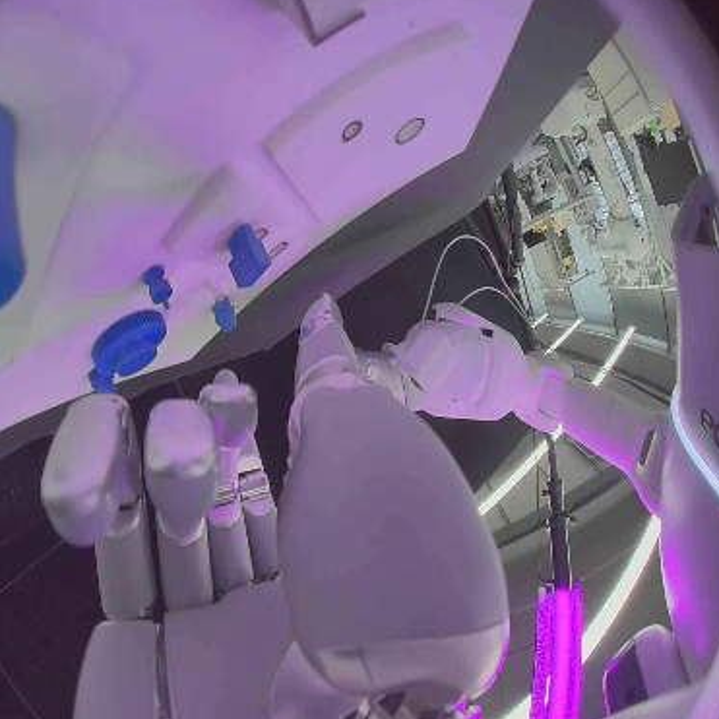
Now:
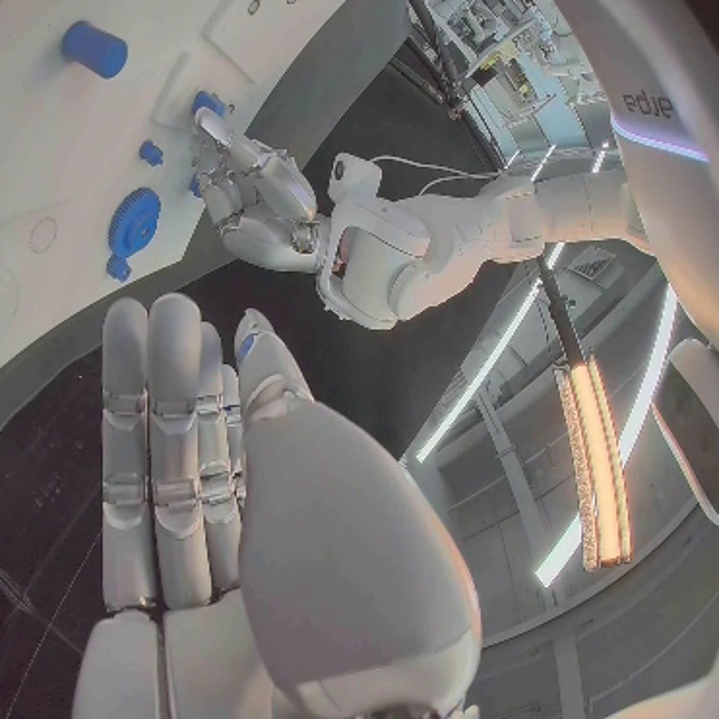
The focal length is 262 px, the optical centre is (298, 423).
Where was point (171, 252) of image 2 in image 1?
[179, 353]
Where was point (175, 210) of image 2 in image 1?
[190, 322]
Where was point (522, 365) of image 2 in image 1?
[505, 523]
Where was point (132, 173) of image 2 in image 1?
[132, 296]
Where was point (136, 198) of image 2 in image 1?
[135, 320]
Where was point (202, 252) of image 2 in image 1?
[217, 349]
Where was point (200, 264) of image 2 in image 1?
[213, 356]
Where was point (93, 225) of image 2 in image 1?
[72, 342]
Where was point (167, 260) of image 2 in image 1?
[173, 358]
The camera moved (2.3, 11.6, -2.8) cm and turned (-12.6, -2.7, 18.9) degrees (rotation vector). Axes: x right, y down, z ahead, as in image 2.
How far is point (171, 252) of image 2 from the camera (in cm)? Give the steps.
Same point in image 1: (179, 353)
Lens distortion: too large to triangulate
Estimated depth ≈ 33.4 cm
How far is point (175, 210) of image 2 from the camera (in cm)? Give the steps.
Same point in image 1: (190, 322)
Lens distortion: too large to triangulate
Estimated depth ≈ 26.7 cm
